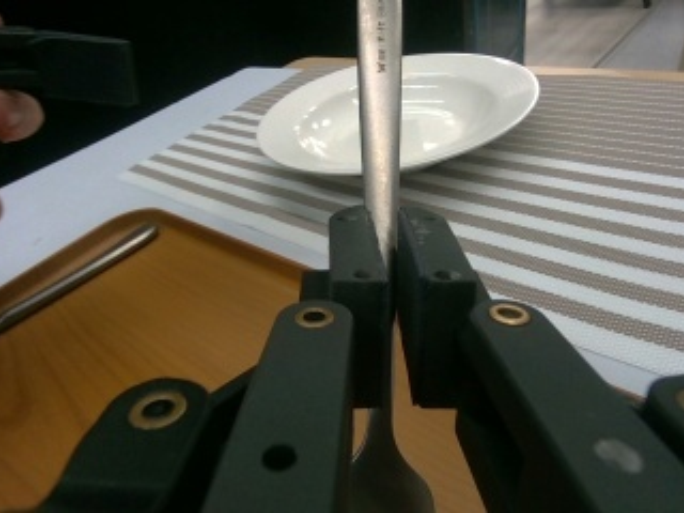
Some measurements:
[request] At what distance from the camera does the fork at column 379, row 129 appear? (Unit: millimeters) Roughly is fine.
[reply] 115
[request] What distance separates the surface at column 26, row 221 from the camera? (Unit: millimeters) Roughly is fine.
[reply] 406
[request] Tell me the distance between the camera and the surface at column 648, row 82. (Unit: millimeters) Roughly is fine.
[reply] 376
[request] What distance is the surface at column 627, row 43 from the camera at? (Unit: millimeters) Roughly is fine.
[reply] 2256
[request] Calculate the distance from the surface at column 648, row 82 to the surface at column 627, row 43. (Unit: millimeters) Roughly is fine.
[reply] 2389
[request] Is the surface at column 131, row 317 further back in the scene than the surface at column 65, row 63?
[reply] Yep
